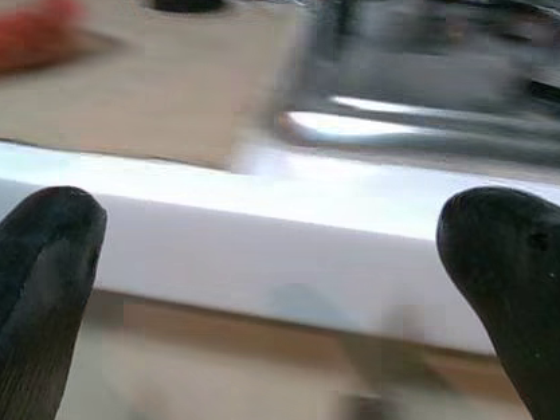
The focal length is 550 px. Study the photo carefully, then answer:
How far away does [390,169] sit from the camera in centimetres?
18.7

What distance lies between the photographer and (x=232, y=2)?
0.476m

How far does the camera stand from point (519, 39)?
0.337 m

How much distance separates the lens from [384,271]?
0.158m

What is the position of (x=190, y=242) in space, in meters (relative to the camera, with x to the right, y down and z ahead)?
(-0.027, 0.010, 0.163)

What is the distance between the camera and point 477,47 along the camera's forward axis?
326 mm

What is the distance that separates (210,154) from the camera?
184 mm

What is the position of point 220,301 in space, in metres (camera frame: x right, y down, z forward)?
(-0.019, 0.028, 0.171)

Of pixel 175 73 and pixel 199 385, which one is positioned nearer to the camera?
pixel 199 385

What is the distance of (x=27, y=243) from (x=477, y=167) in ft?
0.512

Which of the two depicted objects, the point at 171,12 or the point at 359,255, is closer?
the point at 359,255

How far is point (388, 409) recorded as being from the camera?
19.7 centimetres

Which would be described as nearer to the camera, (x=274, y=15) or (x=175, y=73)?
(x=175, y=73)

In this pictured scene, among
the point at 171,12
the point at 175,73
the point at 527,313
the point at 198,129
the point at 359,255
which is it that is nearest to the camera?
the point at 527,313

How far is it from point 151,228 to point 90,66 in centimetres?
13.7

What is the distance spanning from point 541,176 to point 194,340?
13.2 cm

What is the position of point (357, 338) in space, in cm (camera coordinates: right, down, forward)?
(2.5, 4.2, 18.5)

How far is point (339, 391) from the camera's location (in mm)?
197

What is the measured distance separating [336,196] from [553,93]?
104 mm

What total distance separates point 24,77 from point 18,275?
200 mm

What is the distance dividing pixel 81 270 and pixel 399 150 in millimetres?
132

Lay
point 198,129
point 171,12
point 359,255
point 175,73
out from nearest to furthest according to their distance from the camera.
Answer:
1. point 359,255
2. point 198,129
3. point 175,73
4. point 171,12

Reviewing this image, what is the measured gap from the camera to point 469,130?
192mm
